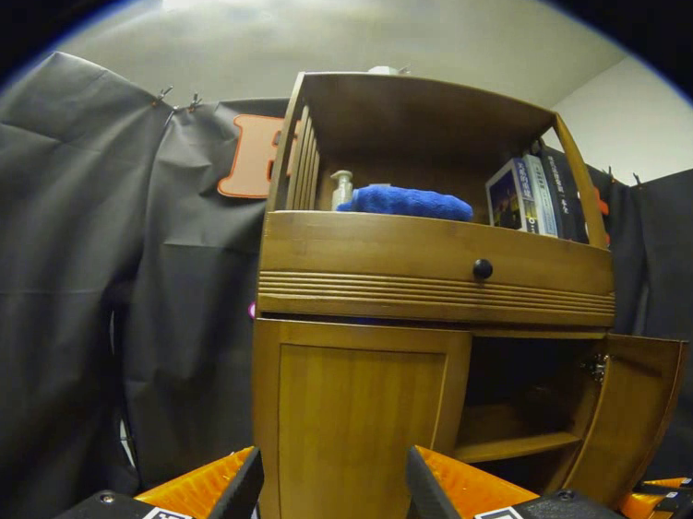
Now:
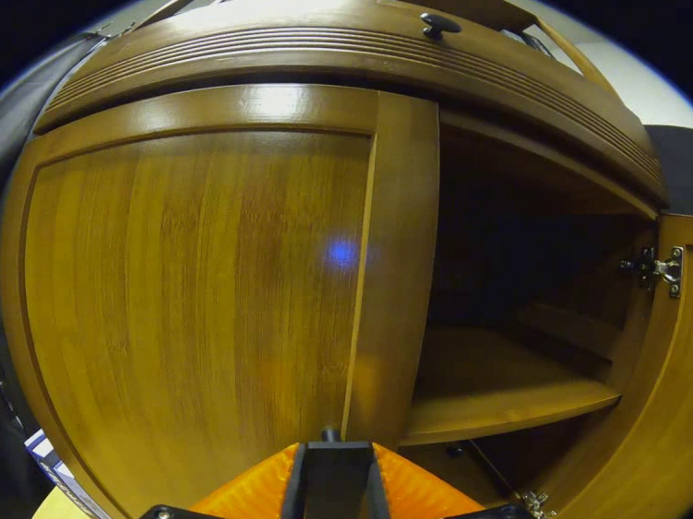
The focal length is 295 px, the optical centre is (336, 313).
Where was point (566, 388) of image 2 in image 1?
[541, 438]
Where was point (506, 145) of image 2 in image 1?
[502, 338]
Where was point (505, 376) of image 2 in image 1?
[507, 433]
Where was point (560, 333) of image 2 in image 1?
[547, 404]
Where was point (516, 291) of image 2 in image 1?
[524, 378]
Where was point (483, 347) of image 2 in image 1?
[499, 417]
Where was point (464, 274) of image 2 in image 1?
[490, 368]
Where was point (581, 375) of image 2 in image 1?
[557, 430]
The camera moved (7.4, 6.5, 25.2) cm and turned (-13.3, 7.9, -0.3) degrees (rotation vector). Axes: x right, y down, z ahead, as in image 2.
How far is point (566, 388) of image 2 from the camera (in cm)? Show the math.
Same point in image 1: (541, 438)
Lens distortion: too large to triangulate
Depth ≈ 20.8 cm
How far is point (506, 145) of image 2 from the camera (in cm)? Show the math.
Same point in image 1: (502, 338)
Lens distortion: too large to triangulate
Depth ≈ 12.3 cm
